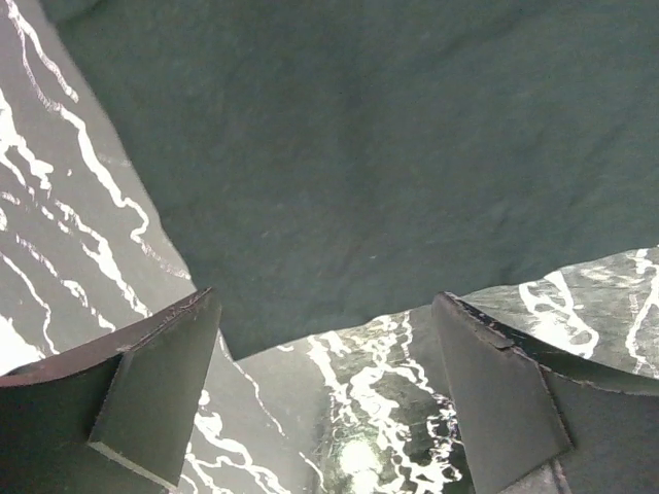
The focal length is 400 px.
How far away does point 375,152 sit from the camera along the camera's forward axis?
221mm

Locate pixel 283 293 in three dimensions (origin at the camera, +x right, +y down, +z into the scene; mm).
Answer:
(-31, 28, 266)

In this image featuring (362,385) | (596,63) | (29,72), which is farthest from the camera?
(362,385)

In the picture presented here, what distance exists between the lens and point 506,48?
193 mm

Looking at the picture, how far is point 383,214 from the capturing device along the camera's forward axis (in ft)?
0.774

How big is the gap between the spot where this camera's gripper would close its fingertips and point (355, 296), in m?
0.114

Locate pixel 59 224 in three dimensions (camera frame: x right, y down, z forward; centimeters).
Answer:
(-17.9, -1.7, 26.2)

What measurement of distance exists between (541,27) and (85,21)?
22.8 cm

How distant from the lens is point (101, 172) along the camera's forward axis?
24.2cm

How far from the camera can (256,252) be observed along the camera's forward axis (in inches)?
10.02

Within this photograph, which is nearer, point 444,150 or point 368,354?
point 444,150

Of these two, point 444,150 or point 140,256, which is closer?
point 444,150

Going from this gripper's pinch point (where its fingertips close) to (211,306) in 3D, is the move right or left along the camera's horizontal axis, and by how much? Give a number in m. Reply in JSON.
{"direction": "left", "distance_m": 0.040}

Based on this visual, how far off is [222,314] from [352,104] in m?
0.164

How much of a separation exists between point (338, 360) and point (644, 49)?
24.6cm

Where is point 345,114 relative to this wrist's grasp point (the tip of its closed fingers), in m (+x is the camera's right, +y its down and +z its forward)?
(0.010, -0.092, 0.064)

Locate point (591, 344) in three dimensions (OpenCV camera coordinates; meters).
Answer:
(0.171, 0.061, 0.261)

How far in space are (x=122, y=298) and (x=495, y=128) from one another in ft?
0.869

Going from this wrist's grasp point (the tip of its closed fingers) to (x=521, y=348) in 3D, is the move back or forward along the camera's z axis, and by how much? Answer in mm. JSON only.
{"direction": "back", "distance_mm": 56}

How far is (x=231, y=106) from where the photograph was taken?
21.8 centimetres

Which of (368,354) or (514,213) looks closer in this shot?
(514,213)

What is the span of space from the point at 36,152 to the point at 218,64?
13.0 cm

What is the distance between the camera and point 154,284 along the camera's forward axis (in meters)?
0.275

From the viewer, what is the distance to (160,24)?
0.667ft

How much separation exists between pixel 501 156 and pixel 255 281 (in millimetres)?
166

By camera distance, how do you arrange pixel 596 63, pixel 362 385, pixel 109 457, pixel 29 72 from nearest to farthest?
pixel 109 457 < pixel 596 63 < pixel 29 72 < pixel 362 385

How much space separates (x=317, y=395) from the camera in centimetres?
30.4
